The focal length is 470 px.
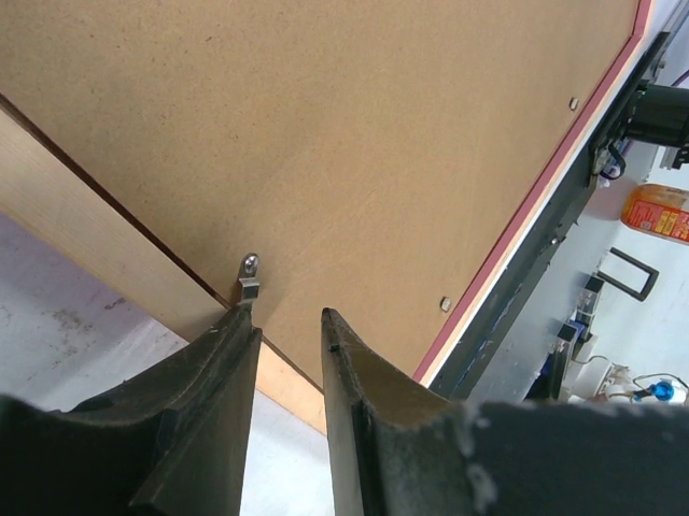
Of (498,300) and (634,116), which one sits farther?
(634,116)

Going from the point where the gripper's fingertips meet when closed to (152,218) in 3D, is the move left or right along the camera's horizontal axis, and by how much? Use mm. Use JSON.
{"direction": "left", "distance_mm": 33}

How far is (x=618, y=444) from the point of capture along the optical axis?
0.109ft

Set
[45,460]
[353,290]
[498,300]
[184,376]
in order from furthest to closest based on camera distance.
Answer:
1. [498,300]
2. [353,290]
3. [184,376]
4. [45,460]

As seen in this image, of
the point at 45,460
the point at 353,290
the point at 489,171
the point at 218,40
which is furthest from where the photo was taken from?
the point at 489,171

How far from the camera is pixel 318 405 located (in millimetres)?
235

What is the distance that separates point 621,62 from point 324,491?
43.8 cm

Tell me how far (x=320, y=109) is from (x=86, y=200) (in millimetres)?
89

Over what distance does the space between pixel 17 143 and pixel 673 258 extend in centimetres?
277.6

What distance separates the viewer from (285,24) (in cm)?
13.7

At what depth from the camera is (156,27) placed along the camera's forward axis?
0.106 m

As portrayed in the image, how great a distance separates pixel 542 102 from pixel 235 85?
0.276 m

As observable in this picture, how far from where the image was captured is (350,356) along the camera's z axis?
10.0 cm

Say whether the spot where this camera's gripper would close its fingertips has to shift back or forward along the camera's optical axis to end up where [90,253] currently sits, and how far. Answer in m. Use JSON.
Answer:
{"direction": "back", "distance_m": 0.044}

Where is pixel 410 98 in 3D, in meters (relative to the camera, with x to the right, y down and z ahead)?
(0.028, -0.069, 0.206)

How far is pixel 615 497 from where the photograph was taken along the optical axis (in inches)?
1.22

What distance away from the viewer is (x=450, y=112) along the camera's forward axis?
23.9 centimetres

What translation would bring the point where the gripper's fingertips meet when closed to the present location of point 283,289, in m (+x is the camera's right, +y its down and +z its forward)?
(-0.005, -0.006, 0.035)

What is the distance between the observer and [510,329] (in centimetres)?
57.5

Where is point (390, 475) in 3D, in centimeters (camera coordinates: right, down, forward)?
(0.5, 2.3, 4.9)

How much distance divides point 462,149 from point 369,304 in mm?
101

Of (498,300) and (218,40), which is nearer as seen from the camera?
(218,40)

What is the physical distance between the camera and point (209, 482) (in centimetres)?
8.5

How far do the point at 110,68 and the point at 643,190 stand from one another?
1.047 metres

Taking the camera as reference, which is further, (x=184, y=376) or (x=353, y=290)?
(x=353, y=290)

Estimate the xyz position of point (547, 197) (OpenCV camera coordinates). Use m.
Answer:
(0.192, -0.058, 0.463)

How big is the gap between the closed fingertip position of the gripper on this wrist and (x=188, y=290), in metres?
0.031
